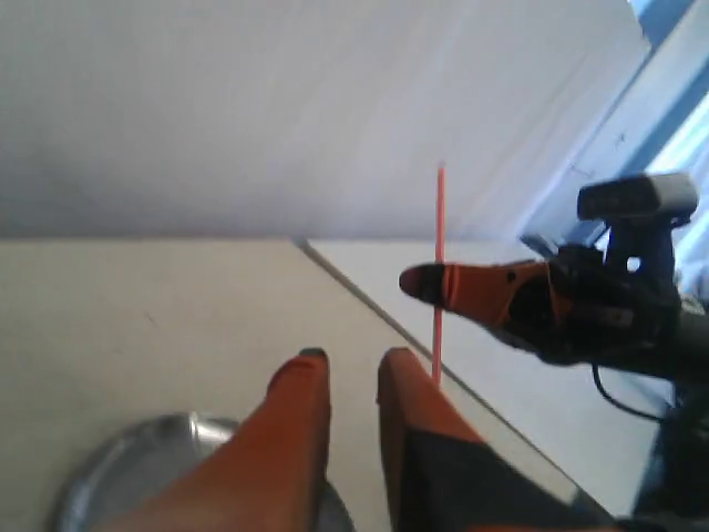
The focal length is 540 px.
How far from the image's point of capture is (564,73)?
1.687 meters

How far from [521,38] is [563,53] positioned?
0.280 metres

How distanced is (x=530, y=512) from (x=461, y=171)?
1.604 metres

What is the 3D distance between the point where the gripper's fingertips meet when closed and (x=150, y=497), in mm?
400

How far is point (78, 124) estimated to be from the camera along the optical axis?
77.2 centimetres

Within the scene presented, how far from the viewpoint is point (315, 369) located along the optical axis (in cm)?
10.1

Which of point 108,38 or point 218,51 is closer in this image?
point 108,38

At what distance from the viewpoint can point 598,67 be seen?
6.028ft

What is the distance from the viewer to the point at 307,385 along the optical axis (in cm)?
9.5

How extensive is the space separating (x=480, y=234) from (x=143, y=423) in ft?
5.440

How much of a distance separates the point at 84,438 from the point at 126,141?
1.654ft

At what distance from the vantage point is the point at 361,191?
1325mm

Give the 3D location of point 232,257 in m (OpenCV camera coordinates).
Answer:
(-0.195, 0.027, 0.881)

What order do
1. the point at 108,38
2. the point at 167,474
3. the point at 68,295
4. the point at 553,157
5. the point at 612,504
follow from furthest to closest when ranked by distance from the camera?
the point at 553,157 → the point at 612,504 → the point at 108,38 → the point at 68,295 → the point at 167,474

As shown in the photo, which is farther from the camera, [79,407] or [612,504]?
[612,504]

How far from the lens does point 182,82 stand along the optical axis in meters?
0.839

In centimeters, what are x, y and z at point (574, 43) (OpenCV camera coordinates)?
(65.0, -58.0, 161.8)

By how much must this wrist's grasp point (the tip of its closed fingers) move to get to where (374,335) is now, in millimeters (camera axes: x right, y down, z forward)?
(35, 124, 785)

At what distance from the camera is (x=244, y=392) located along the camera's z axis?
0.614 meters

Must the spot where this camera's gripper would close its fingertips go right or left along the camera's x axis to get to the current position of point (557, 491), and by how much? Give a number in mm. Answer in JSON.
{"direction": "right", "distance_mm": 286}

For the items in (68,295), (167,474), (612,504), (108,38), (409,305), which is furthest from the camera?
(409,305)

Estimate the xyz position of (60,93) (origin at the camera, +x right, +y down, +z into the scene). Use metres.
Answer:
(-0.388, -0.196, 0.730)

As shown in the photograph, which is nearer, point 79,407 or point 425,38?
point 79,407

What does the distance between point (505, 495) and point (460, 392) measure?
0.848 m

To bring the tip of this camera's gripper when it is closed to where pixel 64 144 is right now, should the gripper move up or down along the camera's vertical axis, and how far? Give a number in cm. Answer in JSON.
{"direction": "up", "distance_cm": 16.8}

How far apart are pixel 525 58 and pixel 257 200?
33.78 inches

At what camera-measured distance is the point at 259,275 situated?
87.7 centimetres
